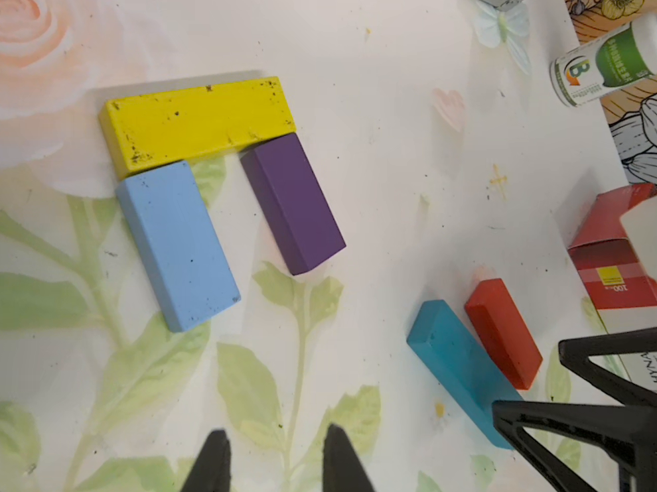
Is the gripper's aim off the yellow block at <172, 126> by no more than 1 inch?
Nope.
Should you shift left or right to be lined up with the red block at <491, 309>?
Right.
How far off is the light blue block at <186, 264> from the hand's fingertips? Round it.
4 inches.
how far forward along the gripper's axis is the red block at <491, 309> relative to the finger tips
Round it.
6 inches.
